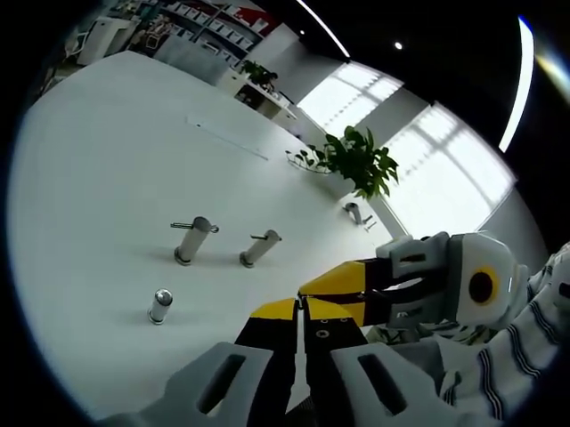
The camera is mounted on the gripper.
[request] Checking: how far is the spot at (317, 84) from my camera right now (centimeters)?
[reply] 347.6 cm
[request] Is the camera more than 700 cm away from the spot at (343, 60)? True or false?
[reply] false
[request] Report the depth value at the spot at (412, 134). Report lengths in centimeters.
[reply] 217.5 cm
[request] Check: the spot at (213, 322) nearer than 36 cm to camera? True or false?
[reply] true
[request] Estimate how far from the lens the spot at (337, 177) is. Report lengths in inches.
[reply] 32.5 in
